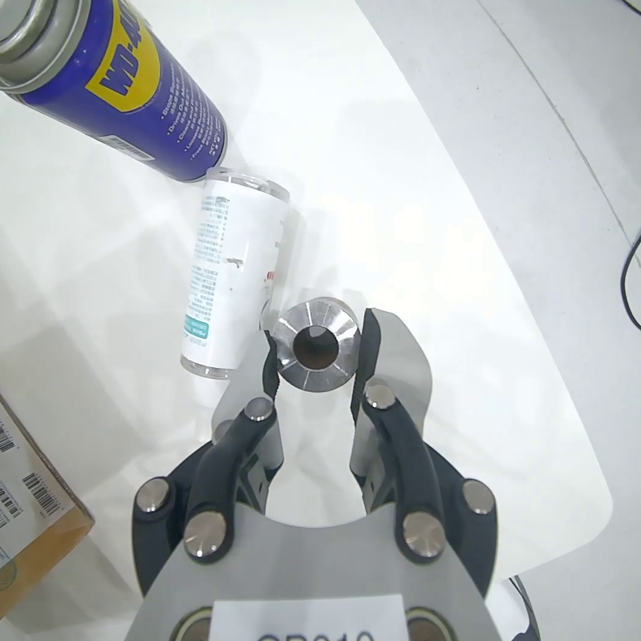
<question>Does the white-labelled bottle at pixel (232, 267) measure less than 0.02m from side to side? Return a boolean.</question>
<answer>false</answer>
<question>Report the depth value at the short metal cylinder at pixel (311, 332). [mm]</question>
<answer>That's 115mm.</answer>
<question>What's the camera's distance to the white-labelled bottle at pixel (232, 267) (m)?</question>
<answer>About 0.124m.</answer>
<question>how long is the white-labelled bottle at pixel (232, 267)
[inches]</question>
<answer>I'd guess 3.6in.</answer>
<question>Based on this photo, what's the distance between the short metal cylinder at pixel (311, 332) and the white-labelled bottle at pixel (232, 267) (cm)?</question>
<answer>About 4.4cm apart.</answer>
